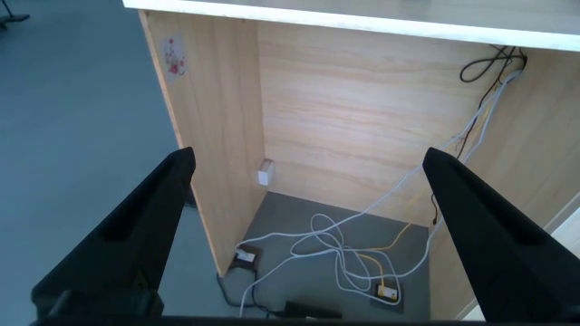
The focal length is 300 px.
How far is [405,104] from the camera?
0.959m

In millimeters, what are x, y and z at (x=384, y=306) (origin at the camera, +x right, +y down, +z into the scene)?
(346, 499, 1046)

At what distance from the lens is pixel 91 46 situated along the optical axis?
2274 millimetres

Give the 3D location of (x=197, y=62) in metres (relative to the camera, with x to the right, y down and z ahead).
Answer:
(-0.200, -0.228, 0.671)

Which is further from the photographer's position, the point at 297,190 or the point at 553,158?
the point at 297,190

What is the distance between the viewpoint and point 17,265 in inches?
45.05

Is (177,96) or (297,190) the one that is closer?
(177,96)

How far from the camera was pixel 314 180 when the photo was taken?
128.9 centimetres

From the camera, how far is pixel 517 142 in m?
0.704

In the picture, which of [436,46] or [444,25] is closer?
[444,25]

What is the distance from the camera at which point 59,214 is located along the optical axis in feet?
4.272

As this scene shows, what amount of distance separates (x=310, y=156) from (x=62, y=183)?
1180 millimetres

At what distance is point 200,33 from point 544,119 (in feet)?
2.488

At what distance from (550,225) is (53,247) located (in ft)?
5.151

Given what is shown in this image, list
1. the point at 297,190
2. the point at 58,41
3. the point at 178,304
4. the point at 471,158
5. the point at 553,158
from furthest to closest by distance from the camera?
1. the point at 58,41
2. the point at 297,190
3. the point at 178,304
4. the point at 471,158
5. the point at 553,158

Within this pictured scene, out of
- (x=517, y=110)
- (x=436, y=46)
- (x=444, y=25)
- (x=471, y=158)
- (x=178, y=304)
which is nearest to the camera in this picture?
(x=444, y=25)

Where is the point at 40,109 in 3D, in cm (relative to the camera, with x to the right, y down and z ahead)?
(-147.0, -33.2, 179.4)

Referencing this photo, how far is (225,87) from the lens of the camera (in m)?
0.822

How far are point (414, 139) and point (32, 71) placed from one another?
98.10 inches

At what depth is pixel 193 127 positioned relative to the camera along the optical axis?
0.713m

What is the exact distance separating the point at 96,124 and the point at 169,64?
4.571 feet

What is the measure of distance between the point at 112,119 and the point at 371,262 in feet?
5.151

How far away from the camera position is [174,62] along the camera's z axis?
1.956 ft
